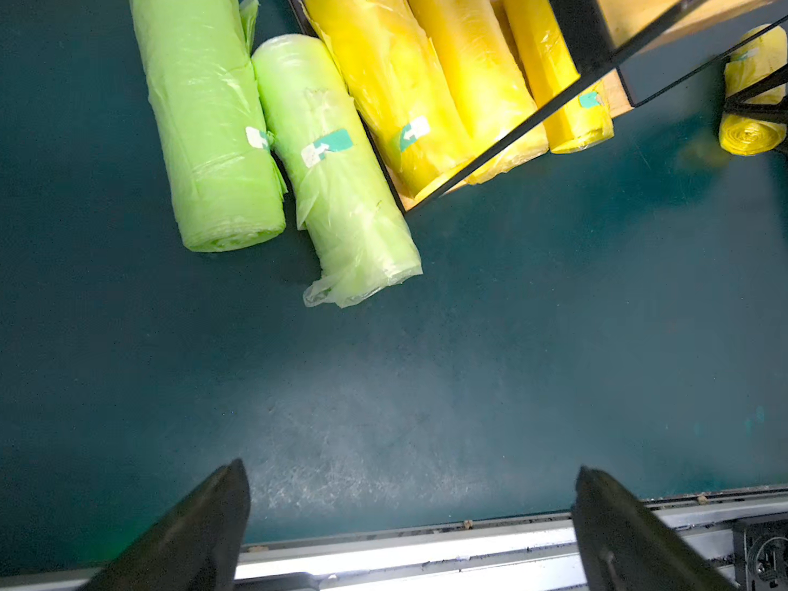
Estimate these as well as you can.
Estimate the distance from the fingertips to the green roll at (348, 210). approximately 137 mm
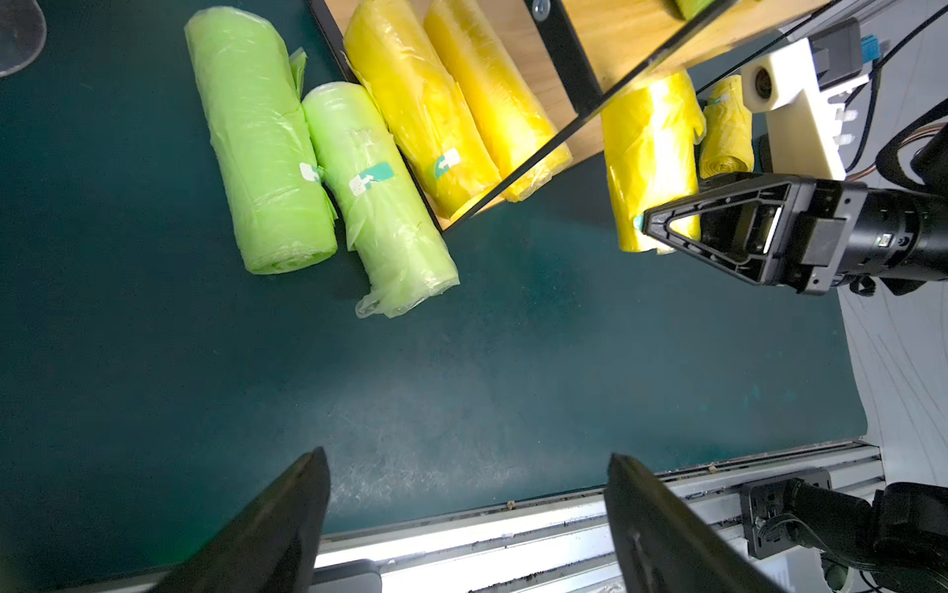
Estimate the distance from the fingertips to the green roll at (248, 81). approximately 216 mm
